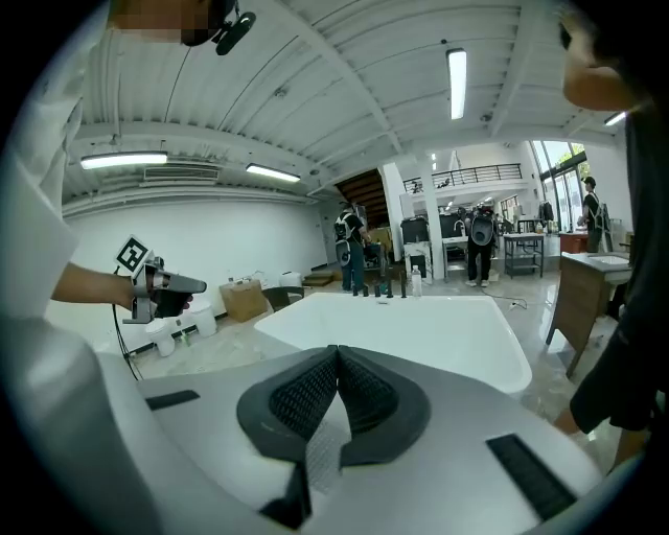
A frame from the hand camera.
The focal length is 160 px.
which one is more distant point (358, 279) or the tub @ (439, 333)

point (358, 279)

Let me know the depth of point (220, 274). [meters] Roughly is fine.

approximately 2.56 m

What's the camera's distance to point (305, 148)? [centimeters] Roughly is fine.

approximately 239 cm

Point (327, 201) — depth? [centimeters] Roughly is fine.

approximately 493 cm

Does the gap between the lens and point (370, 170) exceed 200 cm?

yes

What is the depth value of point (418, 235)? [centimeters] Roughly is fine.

approximately 308 cm

